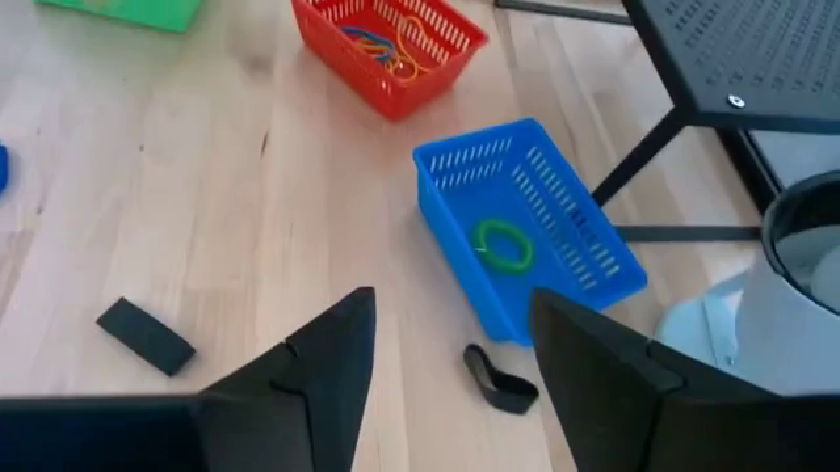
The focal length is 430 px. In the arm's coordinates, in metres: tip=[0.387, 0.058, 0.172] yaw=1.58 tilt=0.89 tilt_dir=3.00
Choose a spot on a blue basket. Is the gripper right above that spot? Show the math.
Blue basket: pixel (533, 224)
Spot straight below the gripper: (380, 406)
Error right in the picture ≈ 0.122 m
Error up in the picture ≈ 0.146 m
Picture right, in the arm's axes = (cos(yaw), sin(yaw)) = (cos(1.58), sin(1.58)) = (-0.009, 1.000)
Picture up, in the arm's axes = (-sin(yaw), cos(yaw)) = (-1.000, -0.009)
Move = error right × picture right + error up × picture up = 0.122 × (-0.009, 1.000) + 0.146 × (-1.000, -0.009) = (-0.147, 0.121) m
New position = tip + move = (0.387, 0.058) + (-0.147, 0.121) = (0.240, 0.179) m
Length of the move = √((-0.147)² + 0.121²) = 0.190 m
Lined up (within 0.02 m)? 0.190 ≥ 0.02, so no
